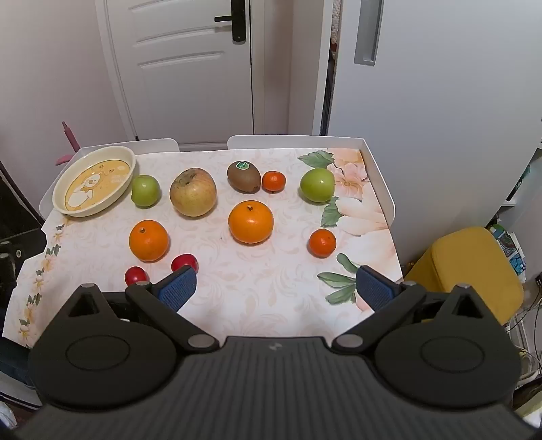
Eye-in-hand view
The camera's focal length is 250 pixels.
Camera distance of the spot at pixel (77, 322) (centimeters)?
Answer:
approximately 5.2 centimeters
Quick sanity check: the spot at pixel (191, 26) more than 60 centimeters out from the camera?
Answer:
yes
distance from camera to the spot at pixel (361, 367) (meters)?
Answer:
approximately 0.047 meters
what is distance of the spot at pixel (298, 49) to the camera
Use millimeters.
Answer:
approximately 715 millimeters
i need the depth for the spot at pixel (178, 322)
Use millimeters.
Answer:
approximately 65 millimeters
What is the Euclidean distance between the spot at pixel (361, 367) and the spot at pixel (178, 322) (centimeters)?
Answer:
approximately 5.1 centimeters
